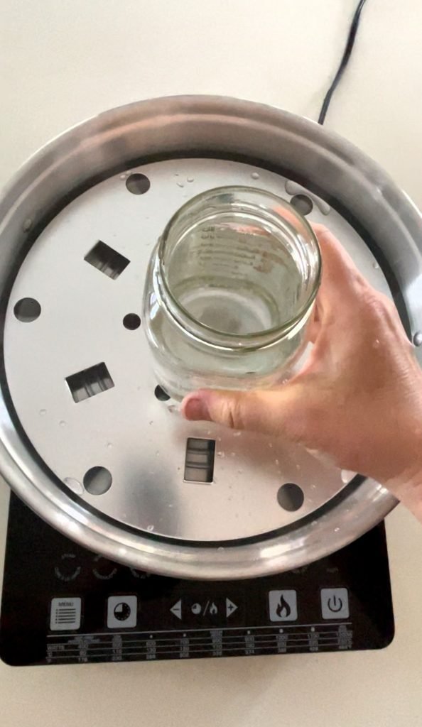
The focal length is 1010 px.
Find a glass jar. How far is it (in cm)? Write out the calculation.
Position in the image: (231, 292)
Endpoints: (180, 400), (264, 192)
Size in pixels = √((264 - 180)² + (400 - 192)²) = 224 px
Physical size ≈ 12.0 cm
Distance from the camera = focal length · physical size / size in pixels = 1010 · 12.0 / 224 = 54.1 cm
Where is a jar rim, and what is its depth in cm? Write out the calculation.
Position in the image: (215, 333)
Endpoints: (236, 184), (236, 349)
Size in pixels = 349 - 184 = 165 px
Physical size ≈ 8.0 cm
Distance from the camera = focal length · physical size / size in pixels = 1010 · 8.0 / 165 = 49.0 cm
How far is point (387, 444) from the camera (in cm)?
54.0
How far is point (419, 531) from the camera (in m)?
0.623
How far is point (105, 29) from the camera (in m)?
0.718
